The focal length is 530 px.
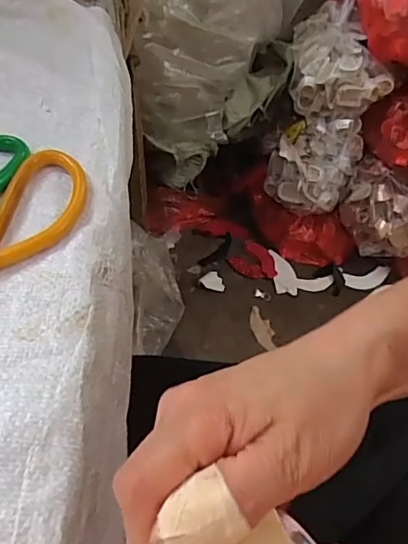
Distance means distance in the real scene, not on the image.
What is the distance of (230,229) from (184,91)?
0.362m

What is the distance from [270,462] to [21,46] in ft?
1.234

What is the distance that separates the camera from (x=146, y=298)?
1.004 m

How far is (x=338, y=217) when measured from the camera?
1151mm

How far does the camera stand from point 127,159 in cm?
37.6

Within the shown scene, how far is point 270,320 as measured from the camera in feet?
3.629

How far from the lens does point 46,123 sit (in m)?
0.379

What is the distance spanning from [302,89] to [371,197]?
0.258 meters

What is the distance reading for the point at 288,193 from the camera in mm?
1094

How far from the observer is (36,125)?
1.240 feet

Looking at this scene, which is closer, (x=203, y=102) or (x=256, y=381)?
(x=256, y=381)

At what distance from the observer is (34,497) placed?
23.3cm

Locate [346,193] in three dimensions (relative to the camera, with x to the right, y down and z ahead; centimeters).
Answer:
(30.4, -16.7, 111.6)

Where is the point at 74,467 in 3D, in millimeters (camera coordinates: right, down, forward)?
(-60, 91, 245)

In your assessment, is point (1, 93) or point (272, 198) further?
point (272, 198)

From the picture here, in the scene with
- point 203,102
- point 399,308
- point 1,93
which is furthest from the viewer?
point 203,102

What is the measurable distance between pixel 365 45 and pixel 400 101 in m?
0.130

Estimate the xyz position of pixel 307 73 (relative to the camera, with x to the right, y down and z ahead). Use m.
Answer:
(0.204, -0.392, 1.032)

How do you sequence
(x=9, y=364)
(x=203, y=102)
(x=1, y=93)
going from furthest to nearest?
(x=203, y=102) → (x=1, y=93) → (x=9, y=364)

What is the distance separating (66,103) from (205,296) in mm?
776

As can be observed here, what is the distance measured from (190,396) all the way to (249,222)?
1088 millimetres

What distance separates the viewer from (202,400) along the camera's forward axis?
17.9cm
